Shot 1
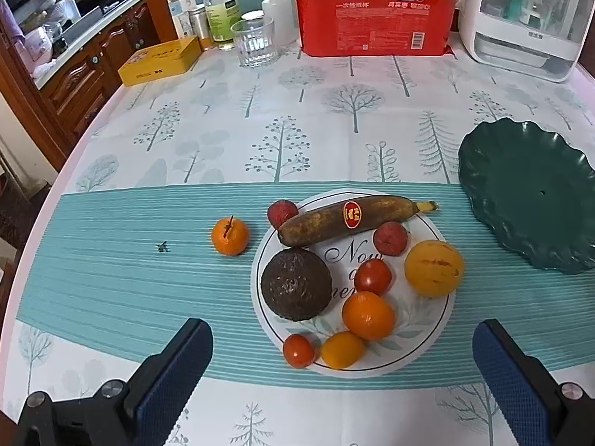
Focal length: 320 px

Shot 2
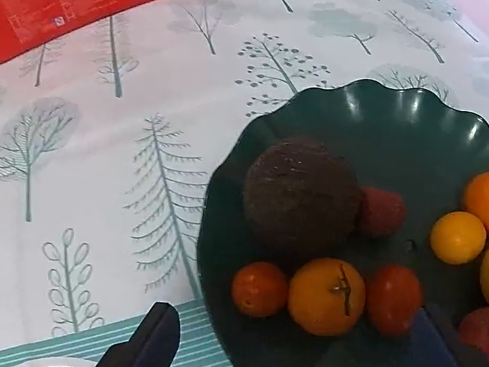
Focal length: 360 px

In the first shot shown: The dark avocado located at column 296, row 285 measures 6 cm across.
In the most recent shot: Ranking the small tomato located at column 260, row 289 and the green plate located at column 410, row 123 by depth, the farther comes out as the green plate.
